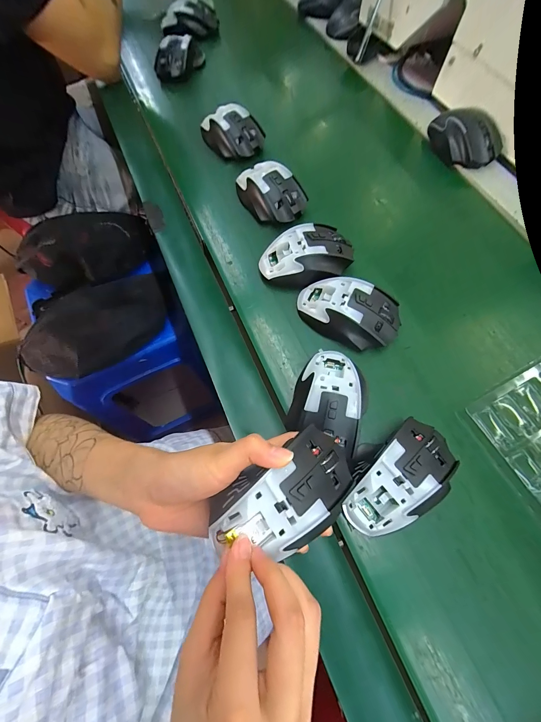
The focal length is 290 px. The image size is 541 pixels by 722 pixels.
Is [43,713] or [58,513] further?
[58,513]

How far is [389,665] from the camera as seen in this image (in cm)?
22.7

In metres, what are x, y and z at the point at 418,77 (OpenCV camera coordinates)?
(0.278, -0.532, 0.550)

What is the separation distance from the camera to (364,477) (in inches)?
10.14

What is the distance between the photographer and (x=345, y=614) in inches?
9.54

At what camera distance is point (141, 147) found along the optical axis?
477 mm

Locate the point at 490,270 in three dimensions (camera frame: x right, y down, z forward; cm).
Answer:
(47.8, -19.7, 63.6)

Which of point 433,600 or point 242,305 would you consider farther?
point 242,305

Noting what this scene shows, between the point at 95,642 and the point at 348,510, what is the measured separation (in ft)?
0.742

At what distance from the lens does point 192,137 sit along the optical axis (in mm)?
680

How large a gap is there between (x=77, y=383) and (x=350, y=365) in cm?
50.2

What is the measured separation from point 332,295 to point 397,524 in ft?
0.758

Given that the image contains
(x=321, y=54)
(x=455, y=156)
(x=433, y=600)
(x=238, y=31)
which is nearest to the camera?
(x=433, y=600)

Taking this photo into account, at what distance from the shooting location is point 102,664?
22.4 cm

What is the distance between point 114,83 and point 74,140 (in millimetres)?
192

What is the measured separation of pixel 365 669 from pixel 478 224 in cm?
71.1

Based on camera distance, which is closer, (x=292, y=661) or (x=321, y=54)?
(x=292, y=661)

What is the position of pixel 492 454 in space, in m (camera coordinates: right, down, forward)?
(0.219, 0.092, 0.288)

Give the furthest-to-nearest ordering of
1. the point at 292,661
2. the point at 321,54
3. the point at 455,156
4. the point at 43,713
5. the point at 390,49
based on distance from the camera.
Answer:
the point at 321,54
the point at 390,49
the point at 455,156
the point at 43,713
the point at 292,661

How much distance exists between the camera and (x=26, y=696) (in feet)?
0.565

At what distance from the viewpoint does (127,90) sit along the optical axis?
550 mm

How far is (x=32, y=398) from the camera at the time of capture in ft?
1.034

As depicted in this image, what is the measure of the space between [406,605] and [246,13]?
1.043 metres
